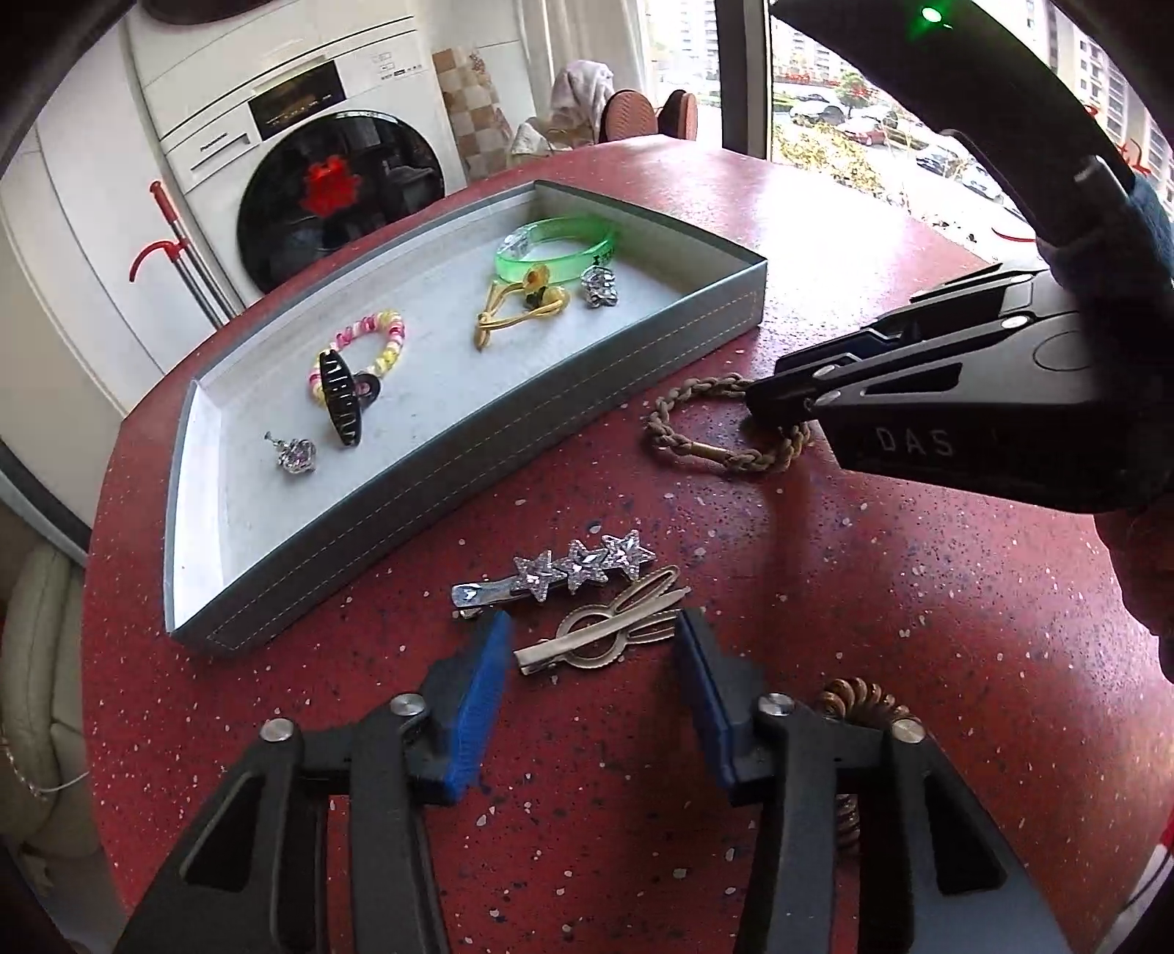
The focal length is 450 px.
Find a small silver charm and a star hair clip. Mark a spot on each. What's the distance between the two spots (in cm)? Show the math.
Small silver charm: pixel (295, 455), depth ≈ 18.1 cm
Star hair clip: pixel (621, 555), depth ≈ 13.8 cm
Difference across the image ≈ 15.4 cm
Depth difference = 18.1 - 13.8 = 4.3 cm
Total distance = sqrt(difference across the image^2 + depth difference^2) = sqrt(15.4^2 + 4.3^2) = 16.0 cm
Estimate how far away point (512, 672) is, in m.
0.127
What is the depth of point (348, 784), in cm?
6.1
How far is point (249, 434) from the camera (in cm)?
21.0
